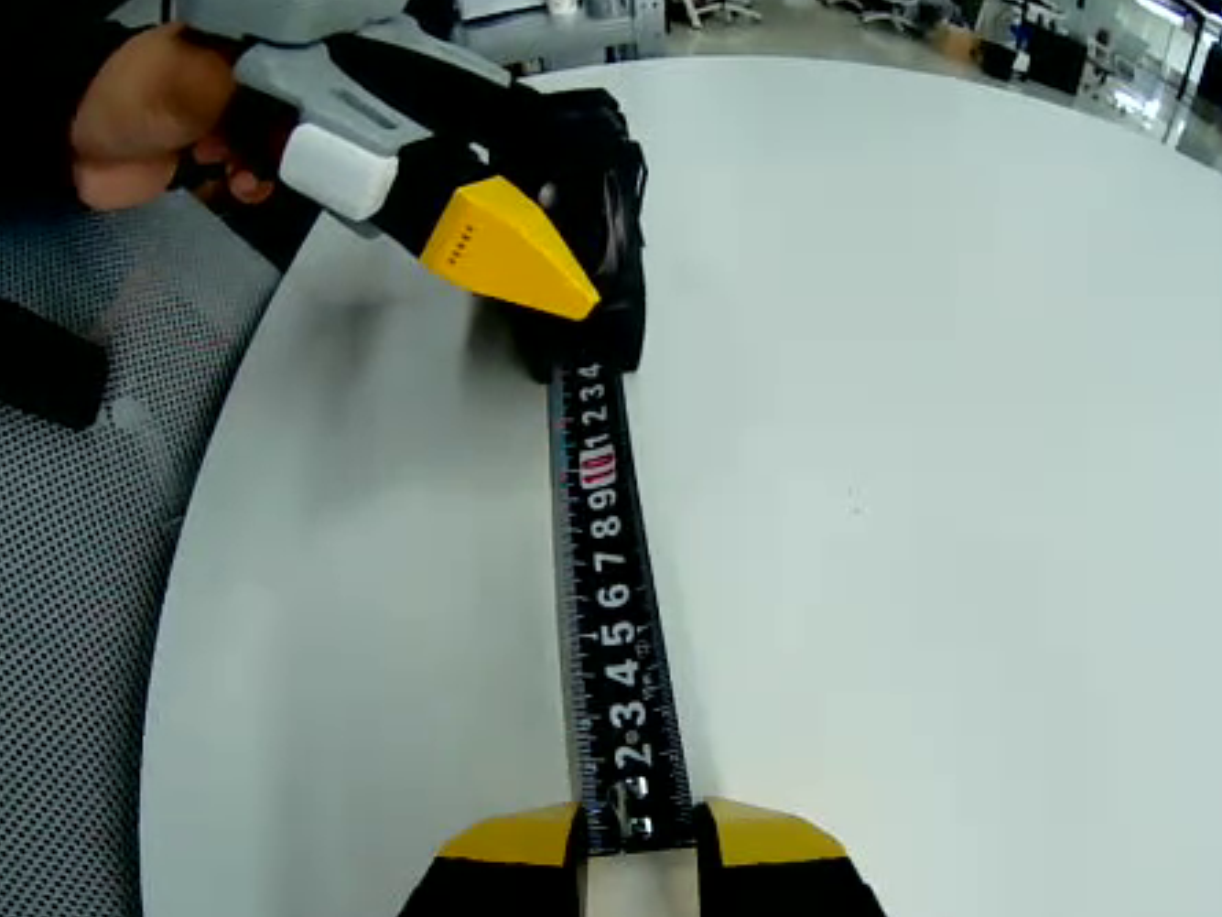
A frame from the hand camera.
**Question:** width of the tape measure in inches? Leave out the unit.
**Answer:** 0.9

